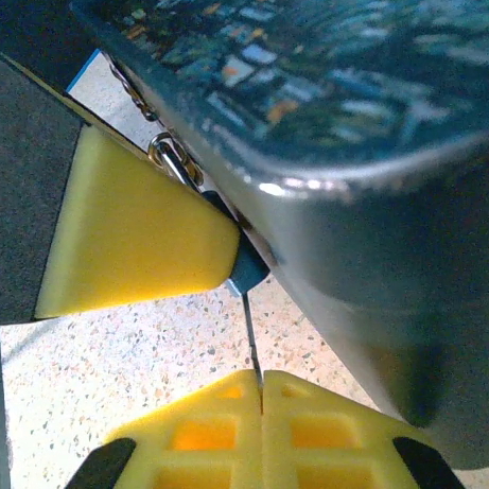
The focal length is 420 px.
I need the distance between the fingertips and the padlock at 242,264. Report lengths in cm.
Answer: 2.9 cm
